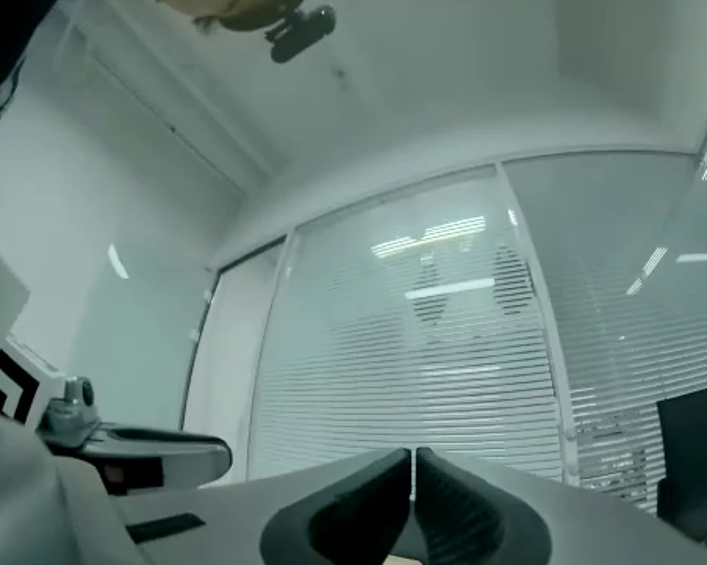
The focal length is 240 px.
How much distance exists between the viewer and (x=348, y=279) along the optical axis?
1.181 metres

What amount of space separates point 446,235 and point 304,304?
2.582 ft

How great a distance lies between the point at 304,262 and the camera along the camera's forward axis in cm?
146.4

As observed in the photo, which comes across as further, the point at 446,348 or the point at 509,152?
the point at 509,152

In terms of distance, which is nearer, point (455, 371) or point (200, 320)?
point (455, 371)

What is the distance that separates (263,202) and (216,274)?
0.804 metres

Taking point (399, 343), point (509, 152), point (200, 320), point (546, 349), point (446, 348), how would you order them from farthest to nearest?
point (200, 320), point (509, 152), point (399, 343), point (446, 348), point (546, 349)

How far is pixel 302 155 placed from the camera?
2486mm

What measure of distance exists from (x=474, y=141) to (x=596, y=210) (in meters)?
0.828

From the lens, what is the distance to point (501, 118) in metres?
1.263

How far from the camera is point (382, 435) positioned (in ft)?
2.335

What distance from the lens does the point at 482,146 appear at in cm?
118.1

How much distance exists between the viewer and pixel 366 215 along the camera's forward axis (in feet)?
4.512

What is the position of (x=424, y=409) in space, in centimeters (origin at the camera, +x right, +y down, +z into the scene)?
(22.5, 41.9, 68.3)

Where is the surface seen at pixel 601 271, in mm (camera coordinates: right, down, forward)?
(850, -85, 558)

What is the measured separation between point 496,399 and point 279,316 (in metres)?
1.150

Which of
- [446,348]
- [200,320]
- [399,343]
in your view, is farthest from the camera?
[200,320]

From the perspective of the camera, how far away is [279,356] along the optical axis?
1.182 m

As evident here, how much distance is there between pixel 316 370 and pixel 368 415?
32.9 centimetres

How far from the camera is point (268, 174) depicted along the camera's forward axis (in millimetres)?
2604

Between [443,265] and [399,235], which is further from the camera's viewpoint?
[399,235]

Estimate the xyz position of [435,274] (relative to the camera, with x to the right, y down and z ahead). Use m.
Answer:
(0.329, -0.039, 0.927)

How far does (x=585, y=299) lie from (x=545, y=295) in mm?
150
